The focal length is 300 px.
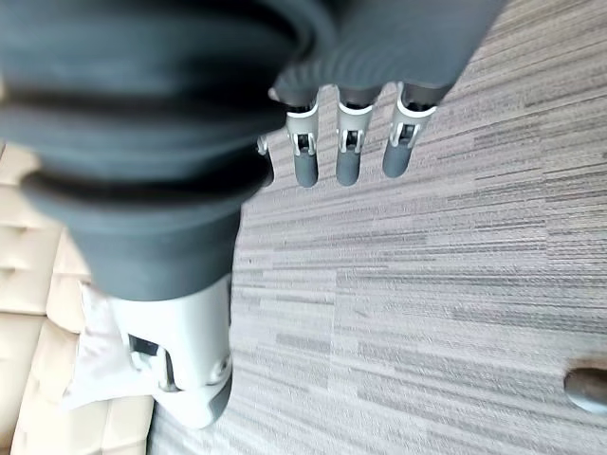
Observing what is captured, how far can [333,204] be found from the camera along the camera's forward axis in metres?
0.87

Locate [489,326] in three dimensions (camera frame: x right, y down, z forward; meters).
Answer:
(0.380, 0.160, 0.573)

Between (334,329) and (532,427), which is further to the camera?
(334,329)

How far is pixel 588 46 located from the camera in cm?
53.6

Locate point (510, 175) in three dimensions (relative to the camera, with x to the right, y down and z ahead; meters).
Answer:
(0.432, -0.131, 0.589)

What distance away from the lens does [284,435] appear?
2.693 feet

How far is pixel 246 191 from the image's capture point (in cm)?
6.5

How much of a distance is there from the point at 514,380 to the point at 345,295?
37.1 centimetres

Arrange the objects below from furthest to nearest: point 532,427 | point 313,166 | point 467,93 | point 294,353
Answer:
point 294,353 > point 467,93 > point 532,427 > point 313,166

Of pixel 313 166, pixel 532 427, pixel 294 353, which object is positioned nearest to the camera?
pixel 313 166

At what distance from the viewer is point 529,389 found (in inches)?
20.44

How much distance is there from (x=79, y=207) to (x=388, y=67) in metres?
0.08

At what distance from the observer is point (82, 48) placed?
0.04m

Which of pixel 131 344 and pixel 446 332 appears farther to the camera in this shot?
pixel 446 332

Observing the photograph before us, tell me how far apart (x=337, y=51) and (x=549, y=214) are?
2.149ft

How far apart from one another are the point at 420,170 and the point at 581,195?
291mm

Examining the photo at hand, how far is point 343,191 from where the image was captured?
0.85 m

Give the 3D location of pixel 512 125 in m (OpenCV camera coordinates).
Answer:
(0.444, -0.233, 0.599)

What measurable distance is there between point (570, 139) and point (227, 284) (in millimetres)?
722

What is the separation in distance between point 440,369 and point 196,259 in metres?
0.69

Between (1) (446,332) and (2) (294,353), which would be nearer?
(1) (446,332)

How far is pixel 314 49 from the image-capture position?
0.225 feet

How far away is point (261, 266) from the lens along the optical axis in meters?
1.01
